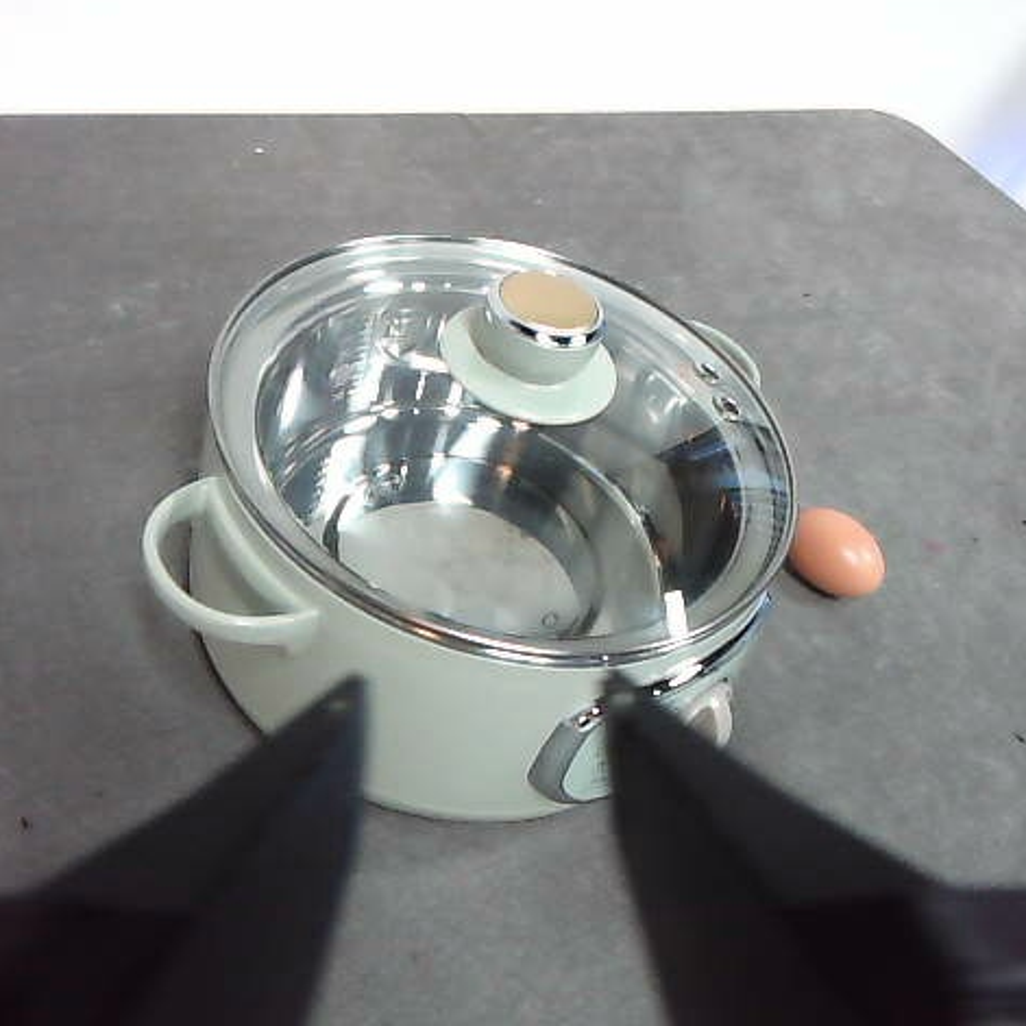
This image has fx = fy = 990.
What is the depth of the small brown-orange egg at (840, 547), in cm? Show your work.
Physical span ≈ 4.4 cm
Edges: (828, 593), (849, 518)
Span in the image = √((849 − 828)² + (593 − 518)²) = 78 px
Depth = focal length × physical span / span in the image = 990 × 4.4 / 78 = 55.8 cm
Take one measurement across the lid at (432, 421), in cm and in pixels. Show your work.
Physical span ≈ 23.3 cm
Edges: (223, 334), (777, 567)
Span in the image = √((777 − 223)² + (567 − 334)²) = 601 px
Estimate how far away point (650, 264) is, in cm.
76.4
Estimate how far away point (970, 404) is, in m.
0.731
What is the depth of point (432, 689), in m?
0.331
